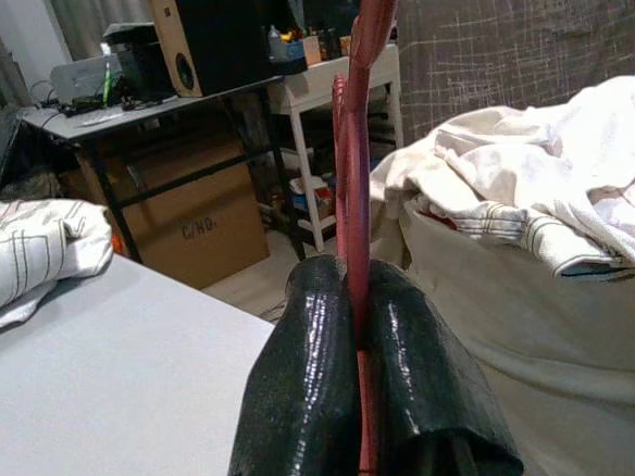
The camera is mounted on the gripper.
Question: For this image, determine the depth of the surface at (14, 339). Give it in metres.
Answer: Roughly 0.308 m

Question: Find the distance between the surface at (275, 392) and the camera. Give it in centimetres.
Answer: Roughly 6.1 cm

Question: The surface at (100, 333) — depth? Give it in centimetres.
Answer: Roughly 29.9 cm

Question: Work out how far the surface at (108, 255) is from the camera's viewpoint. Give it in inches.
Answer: Roughly 15.5 in

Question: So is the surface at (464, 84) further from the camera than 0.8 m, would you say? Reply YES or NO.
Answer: NO

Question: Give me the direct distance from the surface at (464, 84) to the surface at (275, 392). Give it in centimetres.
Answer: Roughly 63.3 cm

